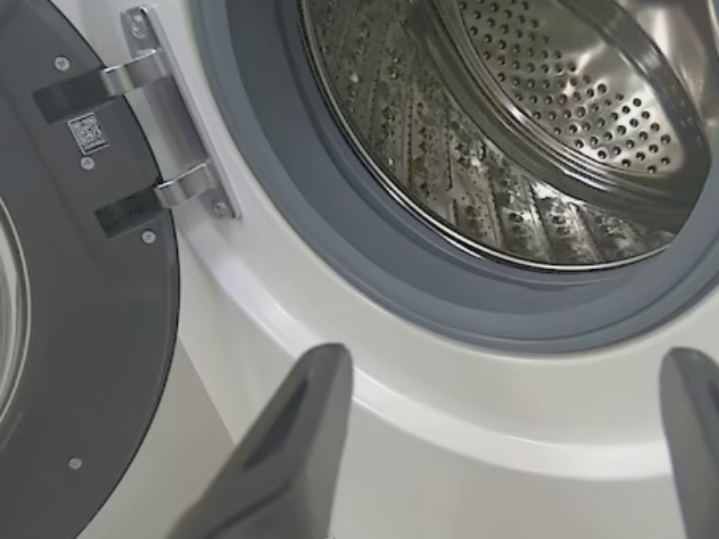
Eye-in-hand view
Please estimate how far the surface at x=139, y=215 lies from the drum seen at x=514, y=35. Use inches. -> 14.8 inches
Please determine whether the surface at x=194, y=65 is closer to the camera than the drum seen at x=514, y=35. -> Yes
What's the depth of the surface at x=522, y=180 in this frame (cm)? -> 70.9 centimeters
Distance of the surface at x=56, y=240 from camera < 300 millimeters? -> No
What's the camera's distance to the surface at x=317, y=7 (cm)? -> 50.8 centimeters
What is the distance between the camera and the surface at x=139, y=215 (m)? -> 0.495 meters
